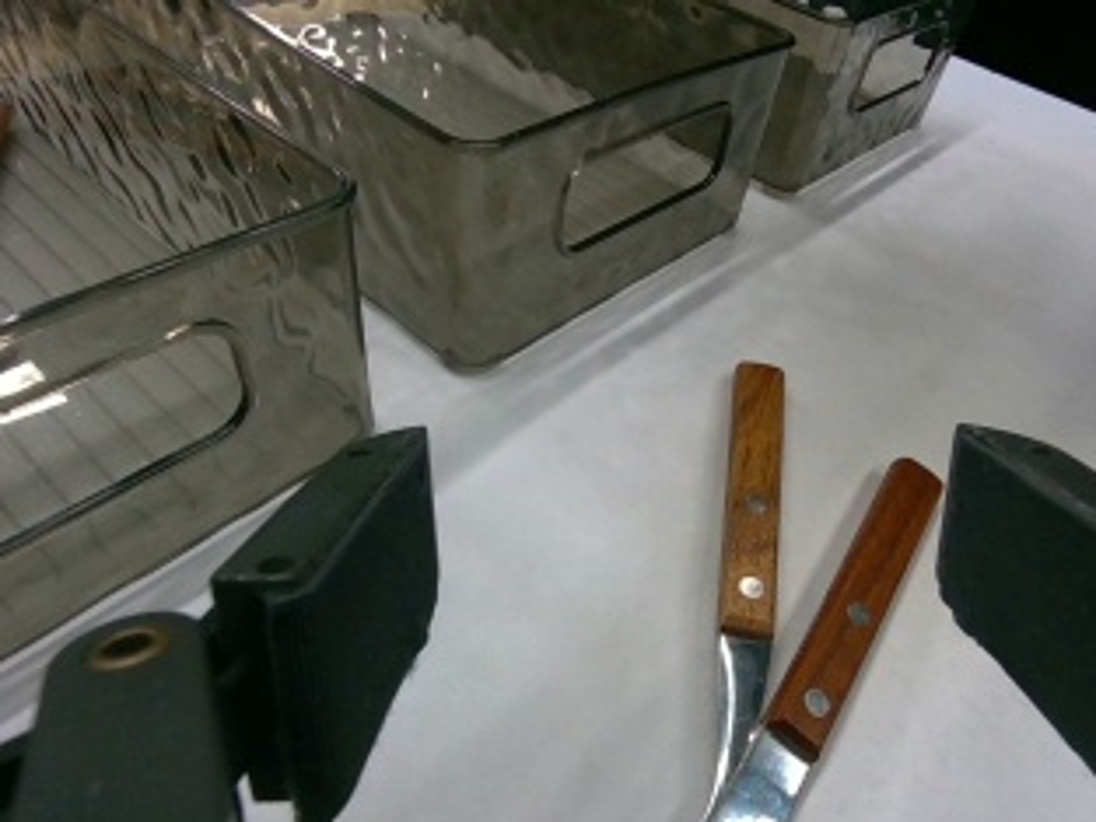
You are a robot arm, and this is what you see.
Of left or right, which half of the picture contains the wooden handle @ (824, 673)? right
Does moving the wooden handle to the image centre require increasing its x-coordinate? no
